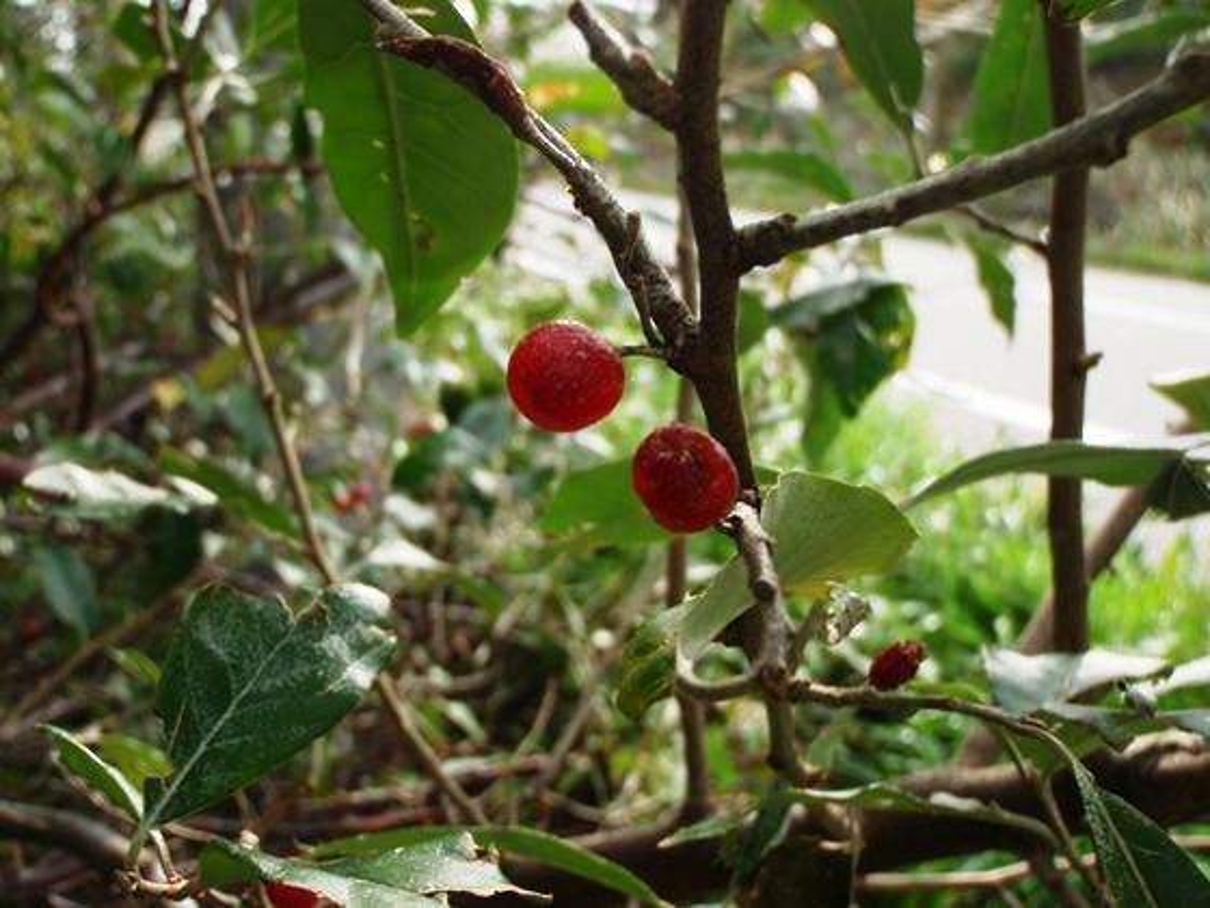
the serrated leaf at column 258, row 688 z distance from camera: 140 mm
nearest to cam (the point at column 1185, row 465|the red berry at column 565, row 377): the red berry at column 565, row 377
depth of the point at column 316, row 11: 139 mm
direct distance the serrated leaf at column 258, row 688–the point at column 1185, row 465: 76 mm
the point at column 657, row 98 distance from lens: 122 mm
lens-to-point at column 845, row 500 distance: 123 mm
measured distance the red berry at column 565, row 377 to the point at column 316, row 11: 37 mm
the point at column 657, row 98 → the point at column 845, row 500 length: 30 mm
